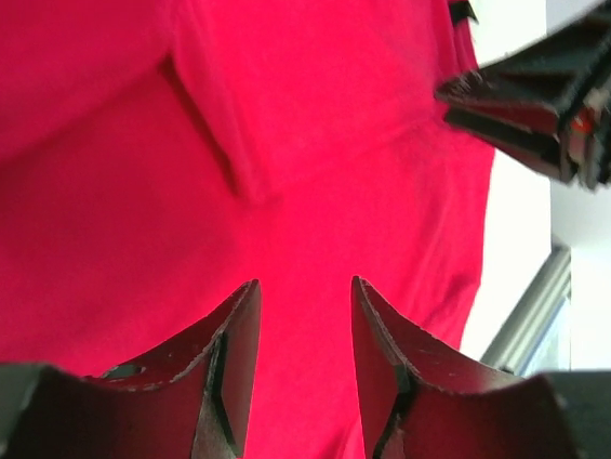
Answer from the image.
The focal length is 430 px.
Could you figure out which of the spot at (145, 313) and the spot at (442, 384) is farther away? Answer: The spot at (145, 313)
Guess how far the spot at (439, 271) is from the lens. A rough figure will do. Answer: Approx. 0.31m
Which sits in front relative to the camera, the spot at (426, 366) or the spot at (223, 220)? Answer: The spot at (426, 366)
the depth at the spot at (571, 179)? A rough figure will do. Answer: Approx. 0.24m
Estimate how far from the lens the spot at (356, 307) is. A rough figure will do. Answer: Approx. 0.13m
